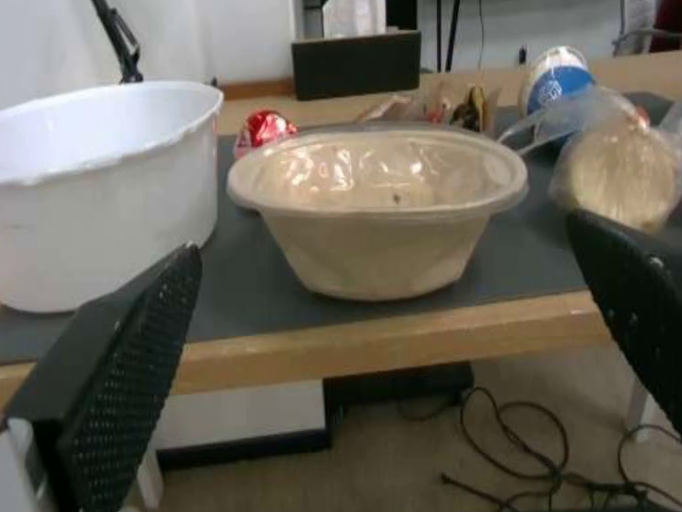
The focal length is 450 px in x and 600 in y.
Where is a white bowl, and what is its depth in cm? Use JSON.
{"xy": [376, 212], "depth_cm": 25.2}
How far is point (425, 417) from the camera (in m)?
1.24
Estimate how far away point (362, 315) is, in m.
0.30
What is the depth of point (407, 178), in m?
0.37
